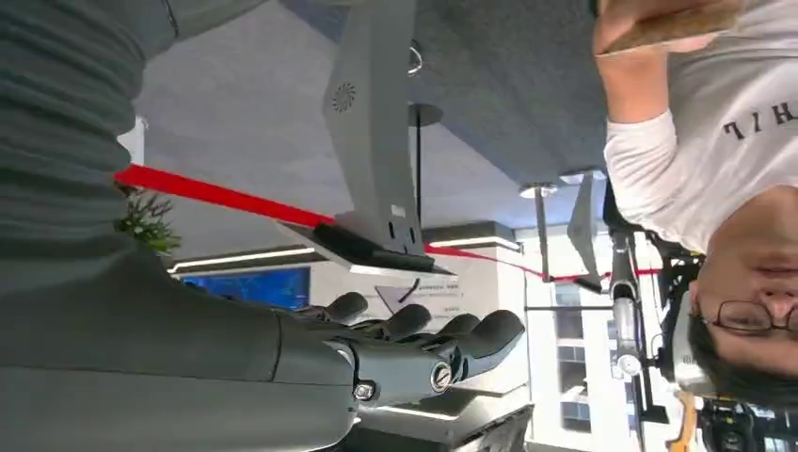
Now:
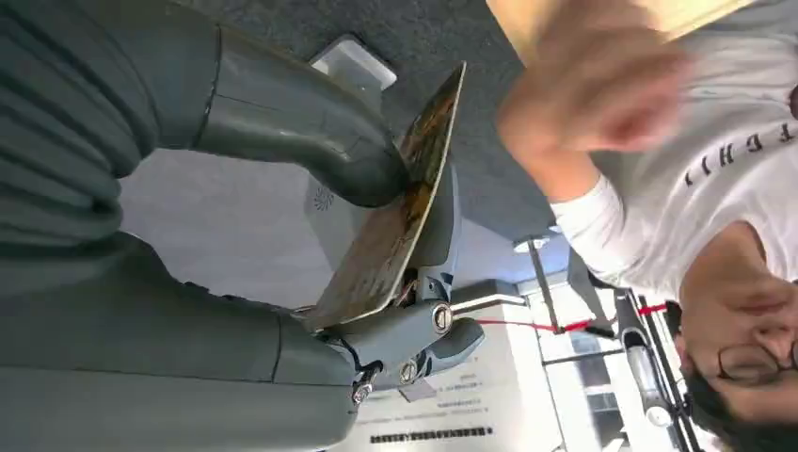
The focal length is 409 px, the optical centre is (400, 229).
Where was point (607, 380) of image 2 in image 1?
[580, 335]
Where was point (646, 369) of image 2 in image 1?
[628, 320]
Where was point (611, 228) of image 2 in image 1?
[642, 161]
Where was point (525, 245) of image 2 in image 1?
[532, 192]
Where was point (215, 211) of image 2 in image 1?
[227, 104]
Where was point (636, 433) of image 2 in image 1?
[598, 383]
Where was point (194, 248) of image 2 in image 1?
[201, 140]
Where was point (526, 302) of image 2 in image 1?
[520, 249]
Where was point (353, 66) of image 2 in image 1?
out of view
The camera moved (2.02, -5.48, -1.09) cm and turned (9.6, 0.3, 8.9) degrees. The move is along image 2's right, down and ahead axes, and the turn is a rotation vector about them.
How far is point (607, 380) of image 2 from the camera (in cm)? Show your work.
Same point in image 1: (580, 335)
Lens distortion: small
Corrected for the turn = (580, 335) rotated by (-9.6, -0.3, -8.9) degrees = (608, 380)
Parallax in x = 608 - 607 = 1 px, too small to triangulate
Depth by eye ≈ 497.8 cm
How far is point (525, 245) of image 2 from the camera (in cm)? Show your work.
Same point in image 1: (532, 192)
Lens distortion: small
Corrected for the turn = (532, 192) rotated by (-9.6, -0.3, -8.9) degrees = (527, 241)
Parallax in y = 241 - 245 = -4 px, too small to triangulate
Depth by eye ≈ 402.2 cm
